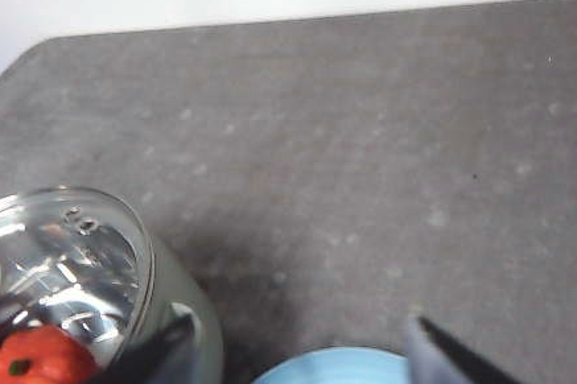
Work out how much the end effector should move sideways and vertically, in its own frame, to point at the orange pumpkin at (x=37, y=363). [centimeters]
The gripper should go 17.4 cm left and 16.2 cm down.
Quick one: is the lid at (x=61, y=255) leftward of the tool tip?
yes
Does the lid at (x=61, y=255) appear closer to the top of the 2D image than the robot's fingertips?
Yes.
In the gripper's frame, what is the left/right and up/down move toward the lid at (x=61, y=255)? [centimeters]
To line the gripper up with the lid at (x=61, y=255) in its own frame, it should move 18.8 cm left and 12.8 cm down.
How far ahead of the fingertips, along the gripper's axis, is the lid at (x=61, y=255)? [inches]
It's 12.2 in.
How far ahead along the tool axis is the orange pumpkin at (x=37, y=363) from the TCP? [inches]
Something like 8.5 in.
